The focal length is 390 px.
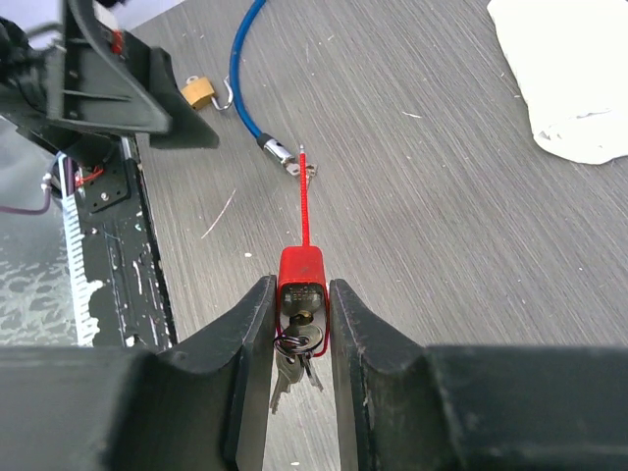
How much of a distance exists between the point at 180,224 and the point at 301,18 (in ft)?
1.206

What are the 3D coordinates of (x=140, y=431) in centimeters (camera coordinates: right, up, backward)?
(-1.7, -1.9, -3.8)

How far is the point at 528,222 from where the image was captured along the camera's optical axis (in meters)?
0.406

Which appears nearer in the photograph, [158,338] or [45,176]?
[158,338]

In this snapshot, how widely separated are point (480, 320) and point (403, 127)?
0.814 feet

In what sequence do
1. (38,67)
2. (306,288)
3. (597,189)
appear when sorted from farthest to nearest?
1. (597,189)
2. (38,67)
3. (306,288)

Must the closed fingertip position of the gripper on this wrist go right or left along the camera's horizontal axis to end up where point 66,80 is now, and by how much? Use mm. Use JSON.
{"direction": "left", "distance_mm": 175}

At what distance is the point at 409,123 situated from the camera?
1.581 ft

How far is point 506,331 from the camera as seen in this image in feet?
1.239

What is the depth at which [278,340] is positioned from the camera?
0.419 feet

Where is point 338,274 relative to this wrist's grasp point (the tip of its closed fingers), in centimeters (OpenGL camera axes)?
(3.6, -2.1, -29.2)

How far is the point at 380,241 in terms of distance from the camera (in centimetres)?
44.1

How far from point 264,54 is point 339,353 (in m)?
0.581

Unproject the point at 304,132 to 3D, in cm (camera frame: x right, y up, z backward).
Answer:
(-0.5, 14.4, -51.8)

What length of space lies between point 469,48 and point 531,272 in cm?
30.1

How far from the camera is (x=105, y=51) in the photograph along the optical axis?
0.282m

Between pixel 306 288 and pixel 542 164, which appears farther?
pixel 542 164

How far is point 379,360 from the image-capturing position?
71 millimetres

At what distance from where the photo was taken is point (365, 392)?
61mm

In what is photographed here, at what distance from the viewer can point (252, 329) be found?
0.307 feet

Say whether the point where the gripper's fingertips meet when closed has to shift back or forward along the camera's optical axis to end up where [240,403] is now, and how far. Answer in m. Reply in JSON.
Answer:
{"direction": "back", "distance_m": 0.078}

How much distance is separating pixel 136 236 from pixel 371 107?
36.3cm

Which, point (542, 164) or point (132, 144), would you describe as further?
point (132, 144)

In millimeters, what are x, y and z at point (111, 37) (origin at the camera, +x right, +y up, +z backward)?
(-172, 176, -332)

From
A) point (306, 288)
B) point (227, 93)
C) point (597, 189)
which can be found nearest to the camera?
point (306, 288)

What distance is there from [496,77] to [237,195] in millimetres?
357

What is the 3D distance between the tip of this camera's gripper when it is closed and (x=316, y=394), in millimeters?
293
